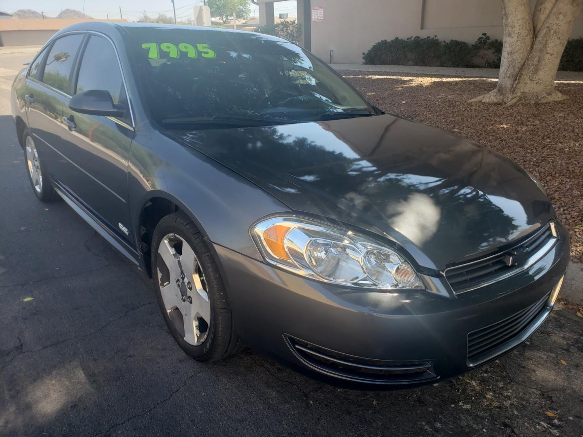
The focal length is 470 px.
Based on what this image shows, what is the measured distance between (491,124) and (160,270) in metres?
6.05

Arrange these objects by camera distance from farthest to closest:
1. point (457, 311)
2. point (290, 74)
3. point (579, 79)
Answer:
point (579, 79) > point (290, 74) > point (457, 311)

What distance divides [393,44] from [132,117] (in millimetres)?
15682

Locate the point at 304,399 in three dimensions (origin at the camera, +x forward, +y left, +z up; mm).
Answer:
(2352, -66, -906)

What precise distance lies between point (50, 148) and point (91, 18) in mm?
84322

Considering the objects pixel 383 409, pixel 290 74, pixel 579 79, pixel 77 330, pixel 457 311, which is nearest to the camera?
pixel 457 311

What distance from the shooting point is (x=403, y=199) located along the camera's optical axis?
86.0 inches

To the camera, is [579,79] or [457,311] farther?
[579,79]

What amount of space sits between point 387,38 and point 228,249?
678 inches

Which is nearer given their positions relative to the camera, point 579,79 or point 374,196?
point 374,196

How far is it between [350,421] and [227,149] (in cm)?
148

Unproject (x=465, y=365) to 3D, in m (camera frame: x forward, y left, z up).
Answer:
(2.03, -0.75, -0.64)

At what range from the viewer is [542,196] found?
2.70 metres

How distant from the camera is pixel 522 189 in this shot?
262 cm

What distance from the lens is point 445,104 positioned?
879 centimetres

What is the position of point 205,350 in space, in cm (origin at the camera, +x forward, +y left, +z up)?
(242, 44, -68)

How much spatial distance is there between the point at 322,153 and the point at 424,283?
977mm

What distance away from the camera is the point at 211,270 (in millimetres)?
2209

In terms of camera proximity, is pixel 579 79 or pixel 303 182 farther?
pixel 579 79

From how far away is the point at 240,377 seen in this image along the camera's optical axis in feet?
8.18

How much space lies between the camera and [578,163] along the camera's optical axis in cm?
538

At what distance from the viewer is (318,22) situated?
19.8 m

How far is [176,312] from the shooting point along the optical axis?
270 centimetres
